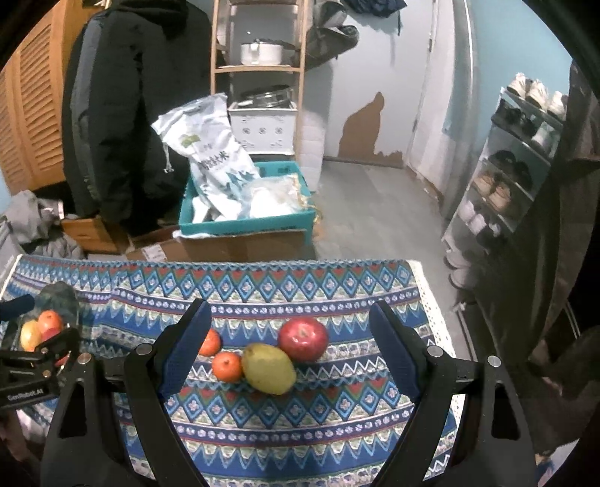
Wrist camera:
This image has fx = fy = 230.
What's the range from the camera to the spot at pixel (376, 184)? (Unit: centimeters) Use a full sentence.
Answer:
The camera sees the spot at pixel (376, 184) at a depth of 143.9 centimeters.
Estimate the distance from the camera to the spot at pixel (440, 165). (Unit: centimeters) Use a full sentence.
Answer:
The camera depth at the spot at pixel (440, 165) is 133.2 centimeters.
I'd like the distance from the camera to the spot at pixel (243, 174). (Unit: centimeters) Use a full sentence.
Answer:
The spot at pixel (243, 174) is at a depth of 65.6 centimeters.
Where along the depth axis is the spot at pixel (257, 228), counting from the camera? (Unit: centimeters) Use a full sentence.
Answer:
The spot at pixel (257, 228) lies at roughly 56.8 centimeters from the camera.
